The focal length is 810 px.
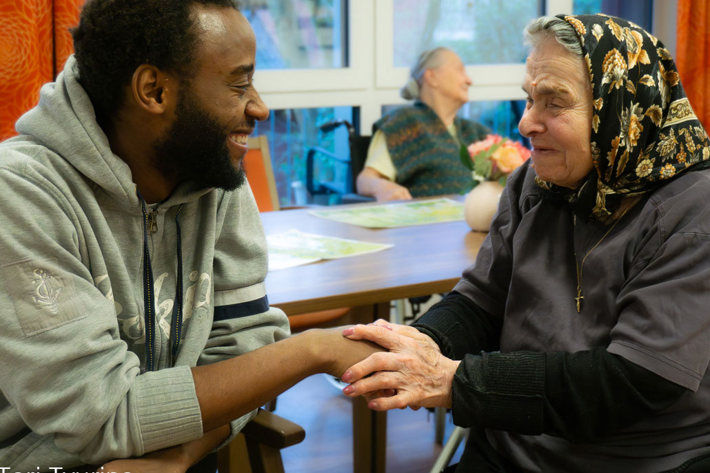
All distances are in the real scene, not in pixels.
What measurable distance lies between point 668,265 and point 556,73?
38 cm

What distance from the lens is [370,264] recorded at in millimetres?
2077

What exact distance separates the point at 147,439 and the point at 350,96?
318 centimetres

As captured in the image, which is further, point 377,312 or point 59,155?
point 377,312

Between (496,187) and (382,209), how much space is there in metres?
0.55

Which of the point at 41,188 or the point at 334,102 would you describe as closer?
the point at 41,188

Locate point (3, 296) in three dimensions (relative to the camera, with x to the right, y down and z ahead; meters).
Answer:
(-0.46, 0.08, 1.07)

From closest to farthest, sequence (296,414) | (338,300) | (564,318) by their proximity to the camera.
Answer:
(564,318) < (338,300) < (296,414)

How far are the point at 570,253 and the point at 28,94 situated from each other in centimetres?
228

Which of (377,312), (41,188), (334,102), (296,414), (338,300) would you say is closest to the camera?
(41,188)

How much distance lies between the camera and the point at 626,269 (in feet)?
4.47

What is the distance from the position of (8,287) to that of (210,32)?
464mm

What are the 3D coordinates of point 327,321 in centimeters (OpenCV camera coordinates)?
(-9, 27, 263)

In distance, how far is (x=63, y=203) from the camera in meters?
1.15

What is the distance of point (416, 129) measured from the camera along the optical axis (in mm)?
3653

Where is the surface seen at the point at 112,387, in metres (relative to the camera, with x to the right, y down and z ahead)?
(-0.33, 0.21, 1.13)

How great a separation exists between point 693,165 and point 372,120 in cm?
298

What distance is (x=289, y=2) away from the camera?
3.95m

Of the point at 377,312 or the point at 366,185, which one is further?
the point at 366,185

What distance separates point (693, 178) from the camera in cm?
133

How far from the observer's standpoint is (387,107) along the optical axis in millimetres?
4303

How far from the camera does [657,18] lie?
494cm

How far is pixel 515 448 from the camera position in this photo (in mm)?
1445
